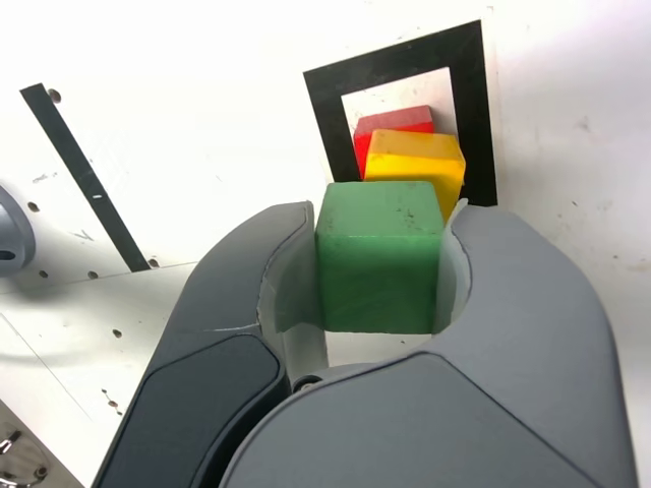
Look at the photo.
i need the depth for the point at [447, 121]
Measure in centimeters. No need to be exact. Digits only.
Answer: 23
i need the depth for the green cube at [378, 253]
Measure in centimeters. No need to be exact. Digits only.
Answer: 12
i need the depth for the point at [106, 135]
Measure in centimeters. No need to be exact. Digits only.
Answer: 27
i need the depth for the point at [187, 358]
Measure in centimeters. No need to be exact. Digits only.
Answer: 7
i need the depth for the point at [18, 434]
Measure in centimeters. No need to be exact. Digits only.
Answer: 189
i need the depth for the point at [66, 40]
Measure in centimeters. No need to be exact. Digits only.
Answer: 24
